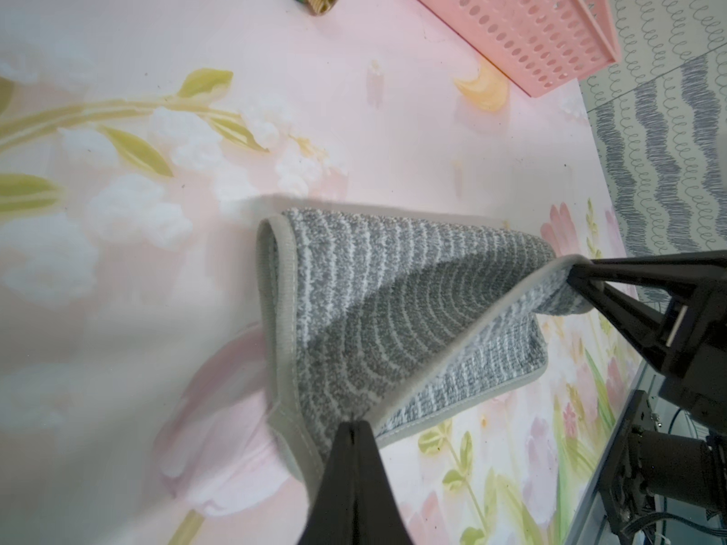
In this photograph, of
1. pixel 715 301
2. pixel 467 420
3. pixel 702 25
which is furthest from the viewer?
pixel 702 25

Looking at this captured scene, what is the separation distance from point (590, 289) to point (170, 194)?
276 mm

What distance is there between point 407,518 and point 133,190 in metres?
0.208

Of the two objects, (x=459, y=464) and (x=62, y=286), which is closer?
(x=62, y=286)

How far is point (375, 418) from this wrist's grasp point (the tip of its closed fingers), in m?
0.027

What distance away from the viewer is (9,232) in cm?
9.7

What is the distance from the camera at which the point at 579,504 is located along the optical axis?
0.300 meters

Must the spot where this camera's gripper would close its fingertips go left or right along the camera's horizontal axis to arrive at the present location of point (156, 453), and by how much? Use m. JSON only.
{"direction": "left", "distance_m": 0.075}

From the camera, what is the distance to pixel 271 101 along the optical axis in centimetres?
16.2

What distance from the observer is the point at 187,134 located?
0.135 meters

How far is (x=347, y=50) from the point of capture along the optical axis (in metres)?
0.202

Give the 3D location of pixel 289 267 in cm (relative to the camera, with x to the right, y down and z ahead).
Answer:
(-3.4, -0.2, 13.9)

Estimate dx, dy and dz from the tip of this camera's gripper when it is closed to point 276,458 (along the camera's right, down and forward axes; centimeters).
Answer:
(-3.7, 3.0, 4.2)

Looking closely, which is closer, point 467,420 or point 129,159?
point 129,159

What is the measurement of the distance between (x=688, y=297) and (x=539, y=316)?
0.131 meters

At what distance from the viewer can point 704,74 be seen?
46.3cm

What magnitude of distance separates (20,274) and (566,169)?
520 mm

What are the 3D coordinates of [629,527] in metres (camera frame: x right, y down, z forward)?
(0.270, 0.242, 0.322)

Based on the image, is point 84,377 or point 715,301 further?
point 715,301

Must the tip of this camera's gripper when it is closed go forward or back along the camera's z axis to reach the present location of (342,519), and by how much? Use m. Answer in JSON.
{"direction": "back", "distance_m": 0.035}

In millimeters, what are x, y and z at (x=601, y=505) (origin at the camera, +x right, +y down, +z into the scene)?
(244, 223, 325)

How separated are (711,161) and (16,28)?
0.761 metres

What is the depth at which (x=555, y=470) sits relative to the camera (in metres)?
0.283

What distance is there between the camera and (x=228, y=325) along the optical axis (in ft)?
0.439

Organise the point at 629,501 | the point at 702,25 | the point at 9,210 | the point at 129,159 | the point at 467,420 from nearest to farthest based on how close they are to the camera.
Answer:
the point at 9,210 < the point at 129,159 < the point at 467,420 < the point at 629,501 < the point at 702,25

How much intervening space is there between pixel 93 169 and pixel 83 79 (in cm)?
3.4

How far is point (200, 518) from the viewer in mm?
118
